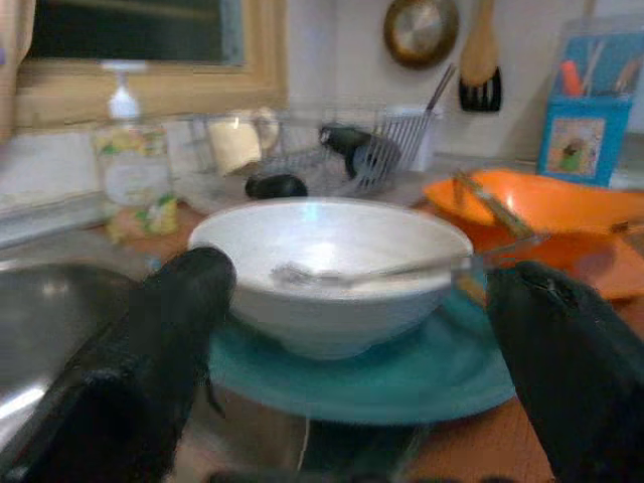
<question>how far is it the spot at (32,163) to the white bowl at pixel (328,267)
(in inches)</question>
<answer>It comes to 15.4 in.</answer>
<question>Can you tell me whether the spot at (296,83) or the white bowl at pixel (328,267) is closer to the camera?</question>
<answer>It looks like the white bowl at pixel (328,267) is nearer.</answer>
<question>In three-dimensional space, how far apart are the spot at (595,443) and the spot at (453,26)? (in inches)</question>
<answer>I'd say 31.9 in.</answer>
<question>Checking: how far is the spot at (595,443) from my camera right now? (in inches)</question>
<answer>Close to 2.5 in.</answer>
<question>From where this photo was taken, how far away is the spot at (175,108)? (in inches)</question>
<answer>It's 23.9 in away.</answer>
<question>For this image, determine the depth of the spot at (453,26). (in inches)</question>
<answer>I'd say 28.7 in.</answer>
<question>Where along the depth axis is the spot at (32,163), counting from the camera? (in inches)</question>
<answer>Roughly 18.4 in from the viewpoint.</answer>
